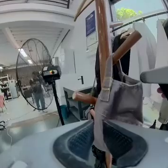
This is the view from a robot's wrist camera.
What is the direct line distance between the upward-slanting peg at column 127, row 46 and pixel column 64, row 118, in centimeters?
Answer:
181.7
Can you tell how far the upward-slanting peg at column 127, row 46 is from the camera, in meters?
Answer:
0.105
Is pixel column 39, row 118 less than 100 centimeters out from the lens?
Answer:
No.
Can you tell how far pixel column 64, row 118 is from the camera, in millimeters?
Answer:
1602
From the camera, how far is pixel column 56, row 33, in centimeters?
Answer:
248.4
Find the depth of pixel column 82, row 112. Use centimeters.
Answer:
111.5
